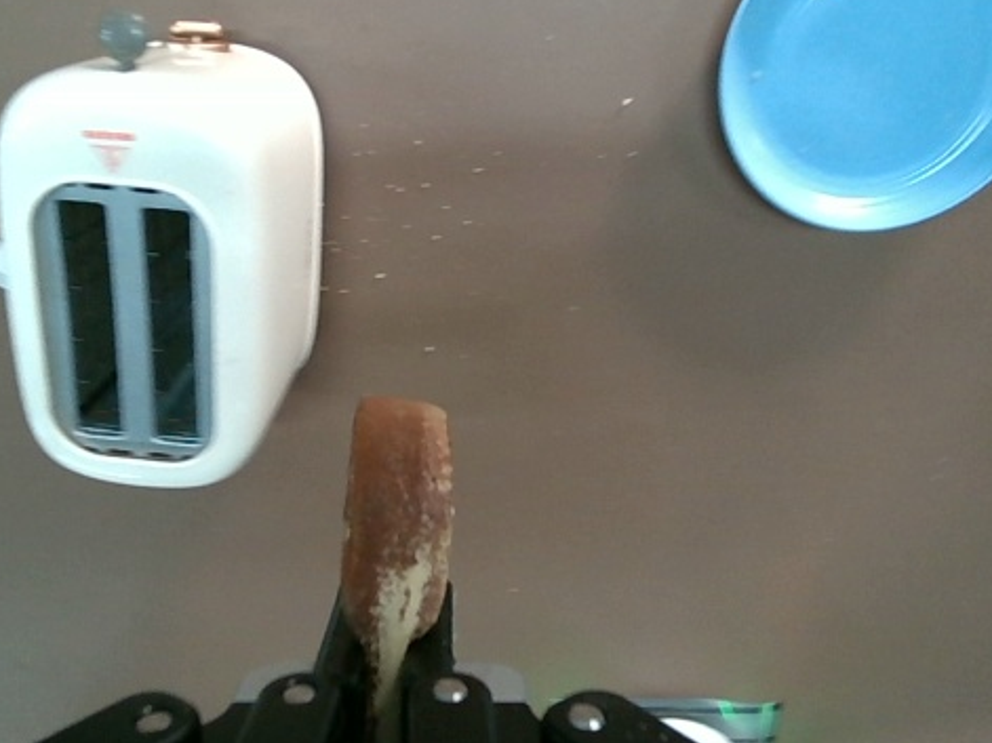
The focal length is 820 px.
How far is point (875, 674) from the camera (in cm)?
68.7
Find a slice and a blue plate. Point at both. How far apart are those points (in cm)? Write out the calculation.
Slice: pixel (397, 510), depth ≈ 13.7 cm
Blue plate: pixel (891, 57), depth ≈ 49.5 cm
Difference in the image plane ≈ 34.0 cm
Depth difference = 49.5 - 13.7 = 35.8 cm
Straight-line distance = √(difference in the image plane² + depth difference²) = √(34.0² + 35.8²) = 49.4 cm
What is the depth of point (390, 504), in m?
0.14
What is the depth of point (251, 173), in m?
0.38
